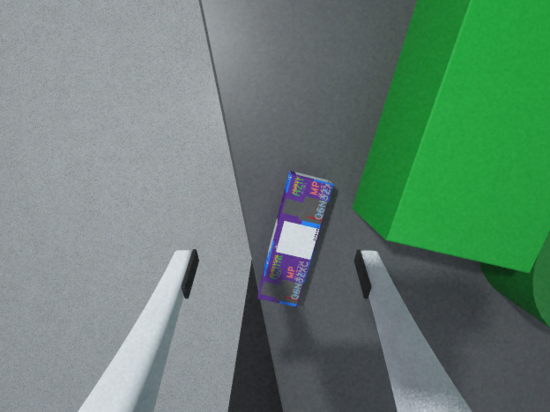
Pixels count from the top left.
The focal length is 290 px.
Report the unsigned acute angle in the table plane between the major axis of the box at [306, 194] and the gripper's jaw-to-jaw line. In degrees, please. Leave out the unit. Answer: 76
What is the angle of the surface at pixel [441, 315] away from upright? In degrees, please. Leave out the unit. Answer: 90
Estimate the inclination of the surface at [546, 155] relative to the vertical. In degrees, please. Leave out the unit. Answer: 90
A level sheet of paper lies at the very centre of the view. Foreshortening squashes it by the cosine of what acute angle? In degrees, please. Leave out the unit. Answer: 14
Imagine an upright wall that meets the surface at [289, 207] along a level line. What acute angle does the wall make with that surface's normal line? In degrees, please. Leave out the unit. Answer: 0
